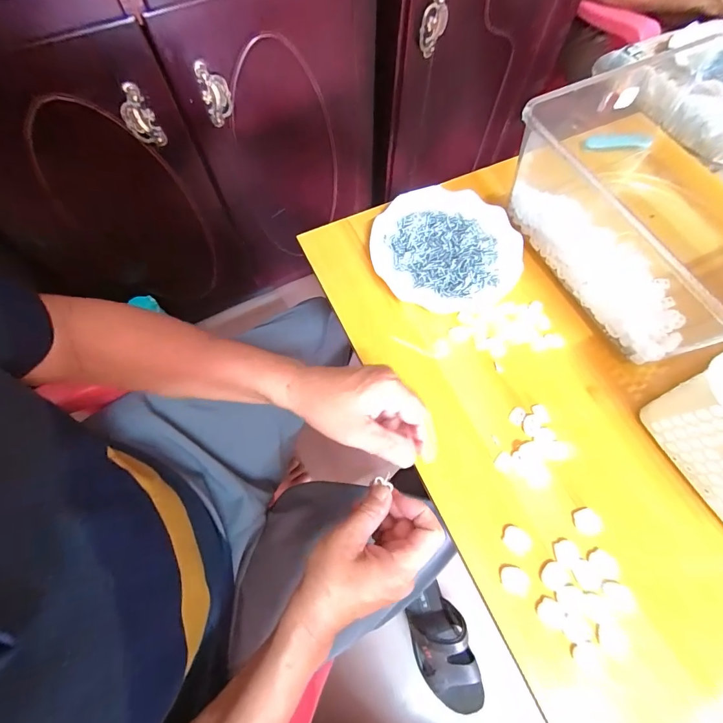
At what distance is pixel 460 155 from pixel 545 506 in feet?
2.641

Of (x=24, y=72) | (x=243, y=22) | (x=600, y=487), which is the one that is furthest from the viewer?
(x=243, y=22)

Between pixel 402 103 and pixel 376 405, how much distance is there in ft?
2.072

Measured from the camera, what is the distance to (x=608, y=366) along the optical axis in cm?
42.0

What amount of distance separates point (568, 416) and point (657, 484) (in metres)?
0.100

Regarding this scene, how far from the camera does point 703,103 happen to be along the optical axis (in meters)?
0.581

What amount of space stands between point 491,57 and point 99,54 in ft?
2.111

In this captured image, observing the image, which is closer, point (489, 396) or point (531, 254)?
point (489, 396)

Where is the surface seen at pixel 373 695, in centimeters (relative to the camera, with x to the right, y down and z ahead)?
(2.7, 74.3, 81.9)

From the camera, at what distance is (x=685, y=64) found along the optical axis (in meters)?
0.598

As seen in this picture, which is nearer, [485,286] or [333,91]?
[485,286]

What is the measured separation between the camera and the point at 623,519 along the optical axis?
35.5 centimetres

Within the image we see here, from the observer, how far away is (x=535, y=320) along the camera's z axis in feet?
1.429

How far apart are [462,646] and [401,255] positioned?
696 mm

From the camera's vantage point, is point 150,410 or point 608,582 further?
point 150,410

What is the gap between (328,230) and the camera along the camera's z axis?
493 mm

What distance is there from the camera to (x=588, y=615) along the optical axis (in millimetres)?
326

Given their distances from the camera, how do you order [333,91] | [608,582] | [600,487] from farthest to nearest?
1. [333,91]
2. [600,487]
3. [608,582]

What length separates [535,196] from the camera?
0.458 meters

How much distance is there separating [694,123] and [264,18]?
26.83 inches

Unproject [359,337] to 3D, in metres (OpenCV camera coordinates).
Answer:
(-0.003, -0.029, 0.449)

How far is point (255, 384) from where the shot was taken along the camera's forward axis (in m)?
0.316

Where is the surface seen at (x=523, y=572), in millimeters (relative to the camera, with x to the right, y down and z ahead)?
(147, 192, 335)
